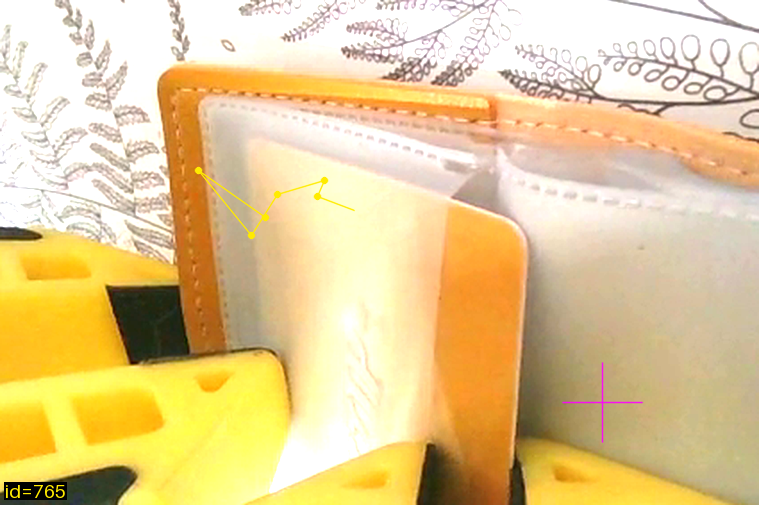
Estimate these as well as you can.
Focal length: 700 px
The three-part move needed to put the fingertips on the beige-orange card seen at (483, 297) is 1 mm to the right, 29 mm up and 3 mm back.
